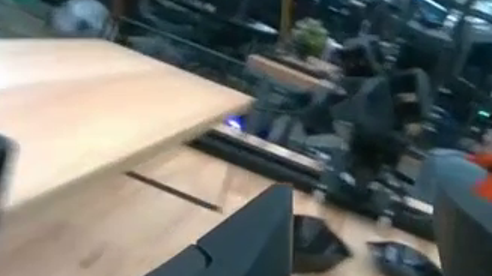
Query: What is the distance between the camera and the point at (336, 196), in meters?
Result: 0.730 m, roughly.
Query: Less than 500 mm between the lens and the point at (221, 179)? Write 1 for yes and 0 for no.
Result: 0
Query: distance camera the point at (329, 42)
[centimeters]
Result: Depth: 253.6 cm.
